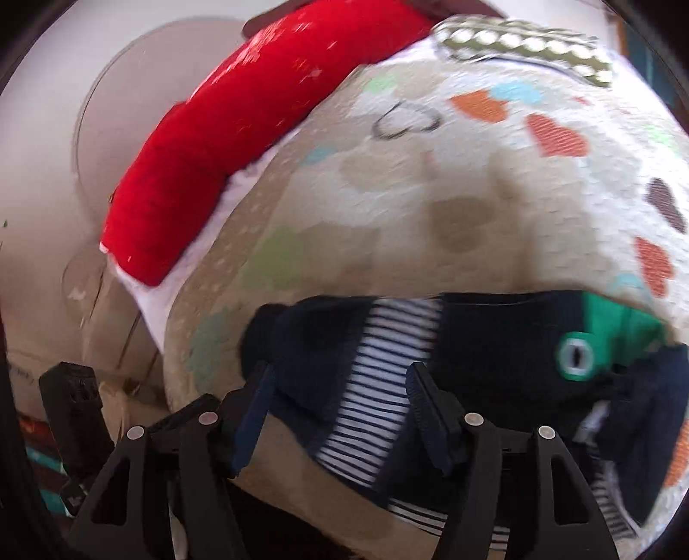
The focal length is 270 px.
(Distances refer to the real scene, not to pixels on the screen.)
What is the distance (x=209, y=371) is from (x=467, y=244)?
0.274 meters

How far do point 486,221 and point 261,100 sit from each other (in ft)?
1.361

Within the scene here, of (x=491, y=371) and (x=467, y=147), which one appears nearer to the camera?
(x=491, y=371)

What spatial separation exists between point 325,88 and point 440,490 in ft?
2.048

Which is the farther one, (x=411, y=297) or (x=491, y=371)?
(x=411, y=297)

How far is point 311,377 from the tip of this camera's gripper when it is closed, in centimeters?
3.7

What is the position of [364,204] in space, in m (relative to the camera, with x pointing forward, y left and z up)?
(0.260, -0.025, 0.095)

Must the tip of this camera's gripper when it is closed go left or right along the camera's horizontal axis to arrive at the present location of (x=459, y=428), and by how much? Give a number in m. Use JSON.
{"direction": "right", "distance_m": 0.036}

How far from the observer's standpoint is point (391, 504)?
0.129 m

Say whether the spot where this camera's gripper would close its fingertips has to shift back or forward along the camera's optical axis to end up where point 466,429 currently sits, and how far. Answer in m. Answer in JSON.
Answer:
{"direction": "back", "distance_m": 0.062}

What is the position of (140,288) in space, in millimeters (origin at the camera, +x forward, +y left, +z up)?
(414, 392, 17)

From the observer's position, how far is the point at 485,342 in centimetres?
14.1

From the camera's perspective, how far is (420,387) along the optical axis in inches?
3.76

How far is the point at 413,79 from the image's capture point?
35.5cm

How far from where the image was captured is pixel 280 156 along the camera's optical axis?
1.262 feet

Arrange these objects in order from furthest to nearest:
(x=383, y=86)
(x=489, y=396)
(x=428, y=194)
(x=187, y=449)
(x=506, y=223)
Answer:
(x=383, y=86) > (x=428, y=194) > (x=506, y=223) > (x=489, y=396) > (x=187, y=449)

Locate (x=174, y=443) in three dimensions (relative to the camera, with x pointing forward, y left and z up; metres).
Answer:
(0.063, 0.053, -0.046)

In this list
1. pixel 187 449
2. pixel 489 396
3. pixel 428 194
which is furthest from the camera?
pixel 428 194

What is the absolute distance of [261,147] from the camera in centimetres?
41.9

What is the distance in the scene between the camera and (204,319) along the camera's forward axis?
278 mm

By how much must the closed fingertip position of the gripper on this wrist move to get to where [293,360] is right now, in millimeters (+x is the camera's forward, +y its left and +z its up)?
(32, 30, -4)

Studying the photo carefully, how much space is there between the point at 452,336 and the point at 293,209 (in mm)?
238

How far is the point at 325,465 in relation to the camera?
5.88 inches

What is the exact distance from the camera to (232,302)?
0.277 m

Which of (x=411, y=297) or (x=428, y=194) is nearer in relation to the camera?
(x=411, y=297)

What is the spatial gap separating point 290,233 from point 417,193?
144 millimetres

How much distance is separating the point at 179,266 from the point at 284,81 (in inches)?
14.90
